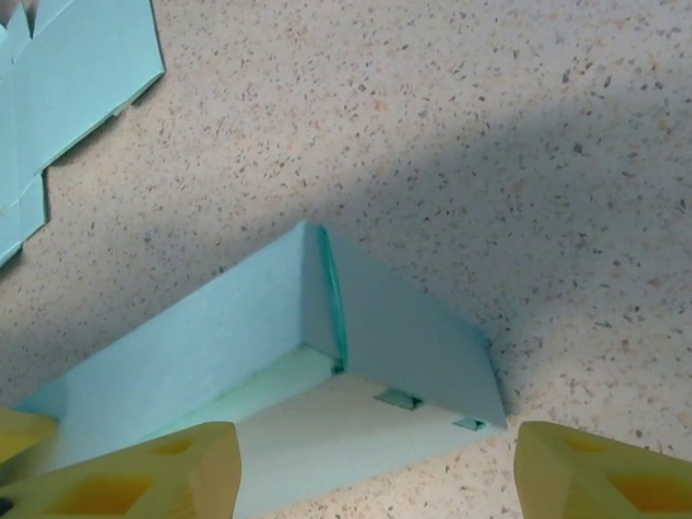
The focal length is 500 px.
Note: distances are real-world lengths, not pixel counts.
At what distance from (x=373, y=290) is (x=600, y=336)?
0.10 metres

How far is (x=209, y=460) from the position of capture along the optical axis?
0.259ft

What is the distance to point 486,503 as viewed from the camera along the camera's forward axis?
18.2cm

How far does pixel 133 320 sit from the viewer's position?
31.2 cm

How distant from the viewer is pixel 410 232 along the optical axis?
0.724 feet

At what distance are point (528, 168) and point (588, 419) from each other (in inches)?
3.86

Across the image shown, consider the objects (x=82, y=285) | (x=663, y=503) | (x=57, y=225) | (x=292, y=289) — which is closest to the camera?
(x=663, y=503)

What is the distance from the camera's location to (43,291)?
0.37 metres

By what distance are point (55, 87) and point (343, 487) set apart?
0.40 m

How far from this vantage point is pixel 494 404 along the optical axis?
0.577ft

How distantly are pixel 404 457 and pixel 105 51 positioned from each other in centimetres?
37.1

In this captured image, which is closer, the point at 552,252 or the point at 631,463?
the point at 631,463

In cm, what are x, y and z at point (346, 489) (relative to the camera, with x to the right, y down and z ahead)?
(0.0, 10.0, 21.3)

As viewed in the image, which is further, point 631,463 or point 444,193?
point 444,193

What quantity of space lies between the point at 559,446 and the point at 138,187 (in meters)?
0.32

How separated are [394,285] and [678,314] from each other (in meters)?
0.10

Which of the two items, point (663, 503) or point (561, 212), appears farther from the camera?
point (561, 212)

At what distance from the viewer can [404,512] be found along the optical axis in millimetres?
198

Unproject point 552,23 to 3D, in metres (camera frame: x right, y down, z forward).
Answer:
(0.087, -0.099, 0.203)

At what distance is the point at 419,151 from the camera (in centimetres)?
22.6

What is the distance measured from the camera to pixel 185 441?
0.271 ft

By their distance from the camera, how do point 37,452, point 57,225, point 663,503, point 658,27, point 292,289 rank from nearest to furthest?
1. point 663,503
2. point 292,289
3. point 37,452
4. point 658,27
5. point 57,225

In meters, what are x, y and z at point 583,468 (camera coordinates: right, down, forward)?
(0.034, 0.030, 0.068)
